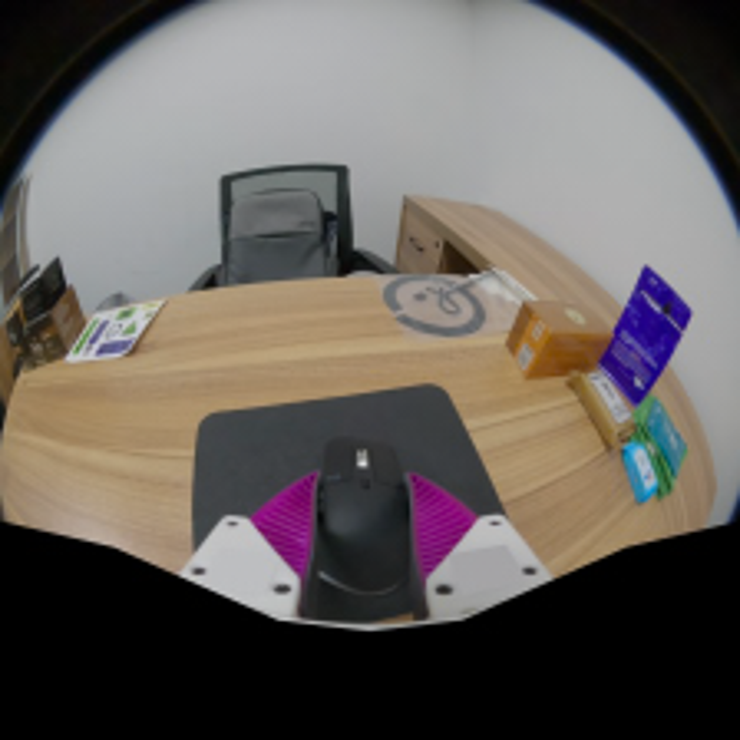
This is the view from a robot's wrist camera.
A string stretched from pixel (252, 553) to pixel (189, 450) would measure 19.3 cm.
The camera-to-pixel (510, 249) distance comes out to 70.5 cm.
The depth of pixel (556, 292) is 54.2 cm.
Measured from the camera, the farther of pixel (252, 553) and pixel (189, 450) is pixel (189, 450).
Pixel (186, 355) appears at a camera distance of 30.7 cm.
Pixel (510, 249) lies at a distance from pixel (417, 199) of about 51.0 cm.
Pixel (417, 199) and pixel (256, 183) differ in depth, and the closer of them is pixel (256, 183).
